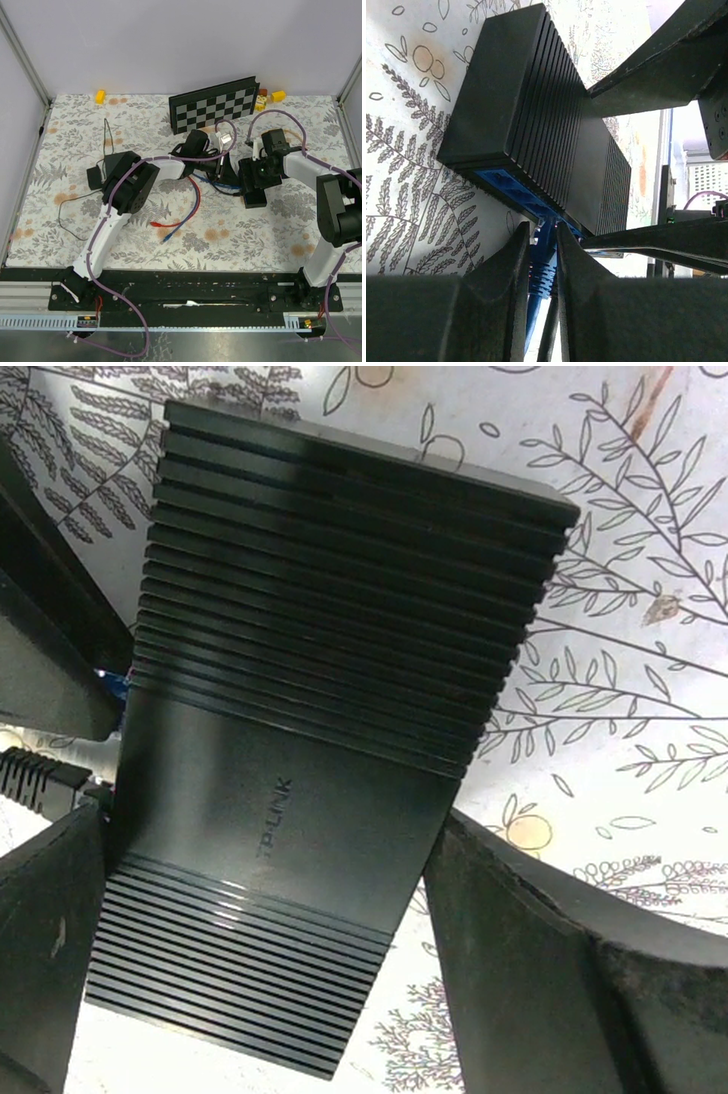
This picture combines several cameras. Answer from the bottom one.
Between the black plug at (x=41, y=775) and the black ribbed switch at (x=289, y=744), my fingertips are closest to the black ribbed switch.
